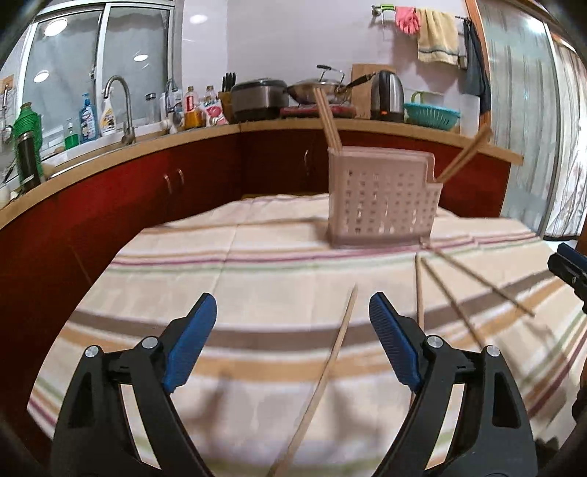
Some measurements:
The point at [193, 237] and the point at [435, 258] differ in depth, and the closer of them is the point at [435, 258].
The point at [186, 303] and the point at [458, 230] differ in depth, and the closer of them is the point at [186, 303].
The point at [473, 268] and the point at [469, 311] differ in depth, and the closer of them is the point at [469, 311].
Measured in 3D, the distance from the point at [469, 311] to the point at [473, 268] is 4.2 in.
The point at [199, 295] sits 10.5 in from the camera.
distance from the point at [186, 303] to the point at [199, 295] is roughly 0.8 in
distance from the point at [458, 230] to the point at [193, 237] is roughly 20.8 in
